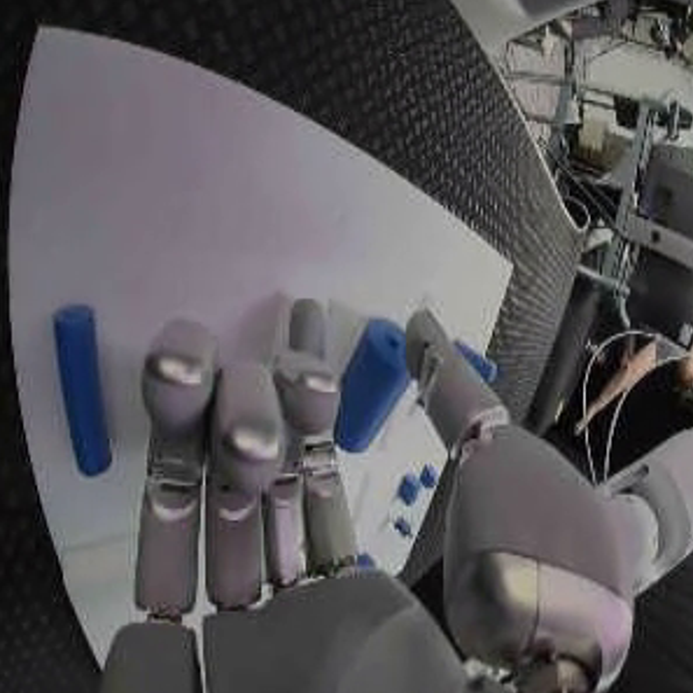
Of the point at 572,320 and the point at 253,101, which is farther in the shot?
the point at 572,320

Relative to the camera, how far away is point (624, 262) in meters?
0.921

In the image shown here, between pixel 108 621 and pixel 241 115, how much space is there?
0.747 feet

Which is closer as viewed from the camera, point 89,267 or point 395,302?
point 89,267

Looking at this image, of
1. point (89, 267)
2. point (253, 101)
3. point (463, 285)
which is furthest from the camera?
point (463, 285)

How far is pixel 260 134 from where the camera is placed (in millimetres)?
117

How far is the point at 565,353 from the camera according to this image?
1.204 meters

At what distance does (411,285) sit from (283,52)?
0.139 meters

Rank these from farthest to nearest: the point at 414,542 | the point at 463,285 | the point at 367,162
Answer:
the point at 414,542, the point at 463,285, the point at 367,162

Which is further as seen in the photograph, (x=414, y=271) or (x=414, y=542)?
(x=414, y=542)

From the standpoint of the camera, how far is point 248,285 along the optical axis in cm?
13.6

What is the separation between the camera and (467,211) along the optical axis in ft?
0.771

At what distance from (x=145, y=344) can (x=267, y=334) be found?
0.057 meters

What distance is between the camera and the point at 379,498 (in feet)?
0.917

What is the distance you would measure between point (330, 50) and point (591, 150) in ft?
4.707

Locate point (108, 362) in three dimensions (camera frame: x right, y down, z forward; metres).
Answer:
(-0.094, 0.003, 0.103)

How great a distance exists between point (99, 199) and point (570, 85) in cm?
146.5

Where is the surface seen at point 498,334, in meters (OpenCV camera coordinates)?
(0.186, -0.014, 0.358)

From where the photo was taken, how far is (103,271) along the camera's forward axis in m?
0.094

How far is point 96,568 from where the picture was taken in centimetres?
11.6

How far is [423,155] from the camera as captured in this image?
7.25 inches

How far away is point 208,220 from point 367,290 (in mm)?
97

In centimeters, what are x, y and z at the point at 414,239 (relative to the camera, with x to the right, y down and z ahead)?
(4.3, -5.6, 19.6)
